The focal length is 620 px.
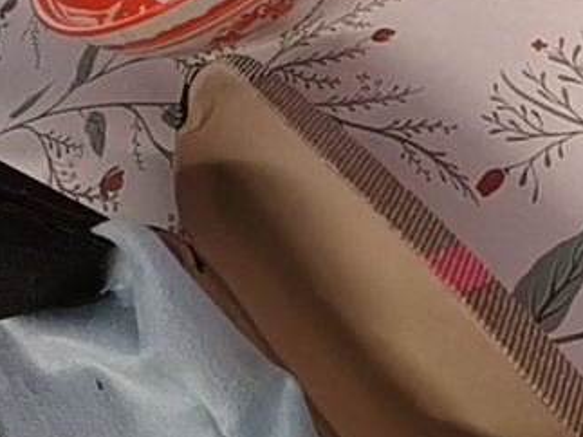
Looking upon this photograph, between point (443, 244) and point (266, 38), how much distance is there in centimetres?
12.5

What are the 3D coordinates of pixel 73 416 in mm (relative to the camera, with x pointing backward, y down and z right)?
(-131, 44, -51)

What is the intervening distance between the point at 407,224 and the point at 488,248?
0.177ft

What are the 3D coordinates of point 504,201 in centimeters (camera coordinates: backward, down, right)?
(-14.9, -0.5, 5.4)

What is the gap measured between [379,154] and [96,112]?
0.394 ft

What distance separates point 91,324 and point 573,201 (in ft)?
0.388

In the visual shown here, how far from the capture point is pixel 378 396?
0.126 metres

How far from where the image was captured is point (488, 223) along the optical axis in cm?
14.9

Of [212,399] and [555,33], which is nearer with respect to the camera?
[212,399]

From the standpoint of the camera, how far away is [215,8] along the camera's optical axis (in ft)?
0.478

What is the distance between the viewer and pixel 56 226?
12.4 cm

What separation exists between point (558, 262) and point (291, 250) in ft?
0.210

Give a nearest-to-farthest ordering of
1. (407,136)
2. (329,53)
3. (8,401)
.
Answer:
(8,401)
(407,136)
(329,53)

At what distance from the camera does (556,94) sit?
15.3cm

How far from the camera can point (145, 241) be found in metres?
0.127

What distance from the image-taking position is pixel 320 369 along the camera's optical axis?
0.139 m

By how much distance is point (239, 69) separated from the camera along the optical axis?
0.439 ft

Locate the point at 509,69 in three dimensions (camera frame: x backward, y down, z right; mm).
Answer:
(-162, -43, 60)

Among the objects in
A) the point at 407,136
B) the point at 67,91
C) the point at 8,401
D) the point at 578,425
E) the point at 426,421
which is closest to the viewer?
the point at 578,425

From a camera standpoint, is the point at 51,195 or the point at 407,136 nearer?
the point at 51,195

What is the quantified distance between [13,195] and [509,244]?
0.115 meters

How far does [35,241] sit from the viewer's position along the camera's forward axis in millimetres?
119

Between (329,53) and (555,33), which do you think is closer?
(555,33)
